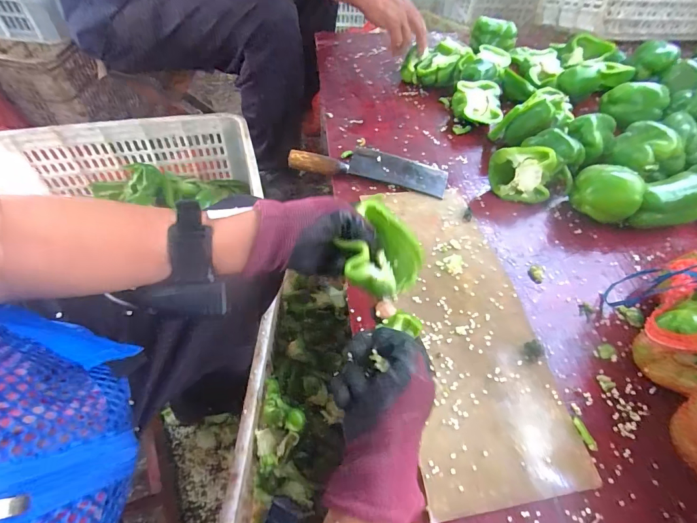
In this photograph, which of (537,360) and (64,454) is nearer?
(64,454)

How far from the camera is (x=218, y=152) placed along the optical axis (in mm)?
845

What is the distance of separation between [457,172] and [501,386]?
35.9cm

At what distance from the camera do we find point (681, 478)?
38.5 centimetres

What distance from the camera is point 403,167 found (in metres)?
0.626

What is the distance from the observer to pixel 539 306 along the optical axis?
50.0 centimetres

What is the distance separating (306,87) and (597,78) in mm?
555

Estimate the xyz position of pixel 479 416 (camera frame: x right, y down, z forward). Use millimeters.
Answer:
(143, 169, 404)

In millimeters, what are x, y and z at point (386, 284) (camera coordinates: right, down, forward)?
(38, 23, 370)

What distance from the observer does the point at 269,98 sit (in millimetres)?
744

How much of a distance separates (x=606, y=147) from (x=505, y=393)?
461 mm

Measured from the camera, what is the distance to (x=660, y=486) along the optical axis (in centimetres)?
38.1

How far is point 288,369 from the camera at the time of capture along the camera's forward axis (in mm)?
584

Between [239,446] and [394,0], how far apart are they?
0.790 metres

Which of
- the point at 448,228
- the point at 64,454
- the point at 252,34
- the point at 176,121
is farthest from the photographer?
the point at 176,121

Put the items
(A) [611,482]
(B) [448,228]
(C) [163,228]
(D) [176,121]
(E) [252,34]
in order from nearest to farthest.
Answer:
1. (C) [163,228]
2. (A) [611,482]
3. (B) [448,228]
4. (E) [252,34]
5. (D) [176,121]

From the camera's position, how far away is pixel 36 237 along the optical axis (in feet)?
0.907

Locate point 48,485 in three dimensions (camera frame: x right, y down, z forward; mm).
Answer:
(-149, 112, 185)

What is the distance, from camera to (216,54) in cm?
67.6

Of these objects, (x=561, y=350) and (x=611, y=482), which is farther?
(x=561, y=350)

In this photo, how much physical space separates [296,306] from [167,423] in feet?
1.147

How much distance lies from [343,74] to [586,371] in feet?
2.246

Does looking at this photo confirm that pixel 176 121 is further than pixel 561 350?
Yes
